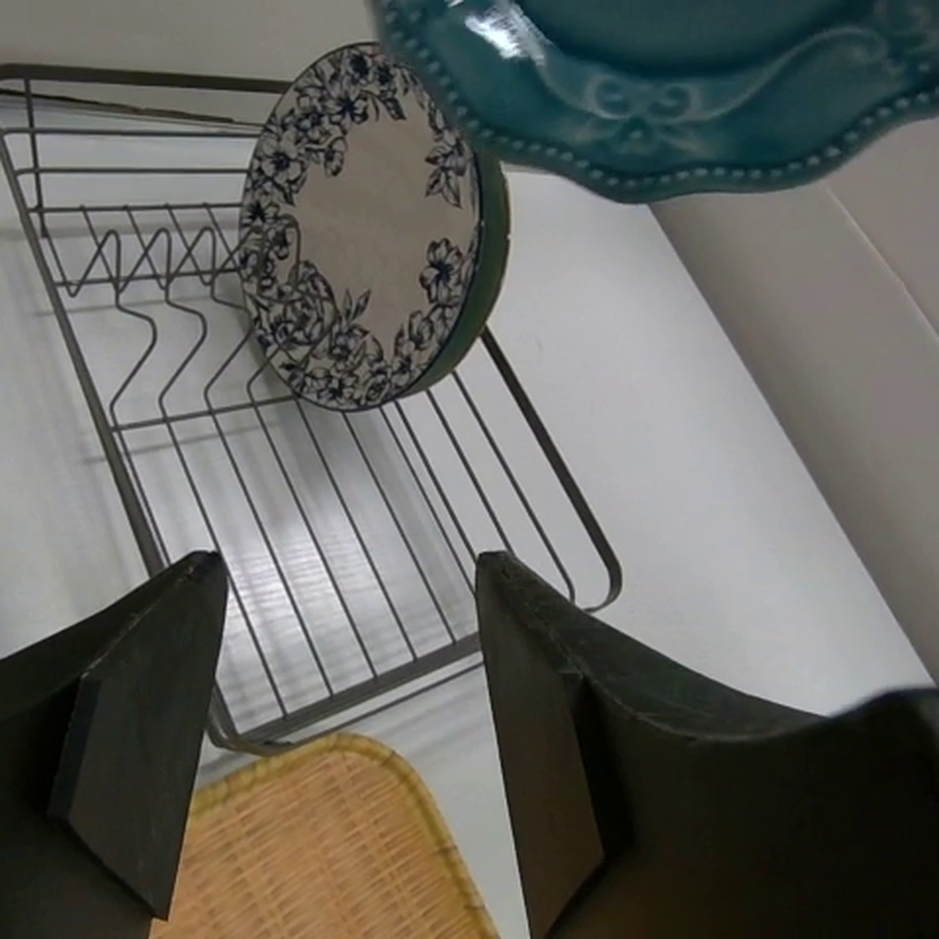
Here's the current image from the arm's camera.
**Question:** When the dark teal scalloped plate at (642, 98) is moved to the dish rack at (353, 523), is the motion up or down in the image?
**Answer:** down

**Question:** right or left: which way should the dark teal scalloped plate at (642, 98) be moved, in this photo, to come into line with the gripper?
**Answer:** left

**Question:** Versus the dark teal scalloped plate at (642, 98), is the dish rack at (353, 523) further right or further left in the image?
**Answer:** left

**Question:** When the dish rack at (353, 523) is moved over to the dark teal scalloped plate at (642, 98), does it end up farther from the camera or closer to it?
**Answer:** closer

